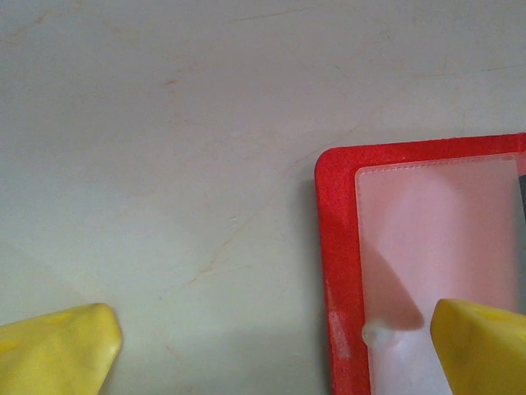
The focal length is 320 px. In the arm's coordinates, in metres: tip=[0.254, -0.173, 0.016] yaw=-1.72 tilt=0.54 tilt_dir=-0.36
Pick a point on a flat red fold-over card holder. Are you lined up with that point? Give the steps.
Flat red fold-over card holder: pixel (337, 246)
Spot straight below the gripper: (267, 314)
Offset right in the picture ≈ 0.018 m
Offset up in the picture ≈ 0.021 m
Picture right, in the arm's axes = (cos(yaw), sin(yaw)) = (cos(-1.72), sin(-1.72)) = (-0.149, -0.989)
Picture up, in the arm's axes = (-sin(yaw), cos(yaw)) = (0.989, -0.149)
Move = offset right * picture right + offset up * picture up = 0.018 * (-0.149, -0.989) + 0.021 * (0.989, -0.149) = (0.018, -0.021) m
New position = tip + move = (0.254, -0.173) + (0.018, -0.021) = (0.272, -0.194) m
Length of the move = sqrt(0.018^2 + (-0.021)^2) = 0.028 m
Lined up (within 0.02 m)? 0.028 >= 0.02, so no
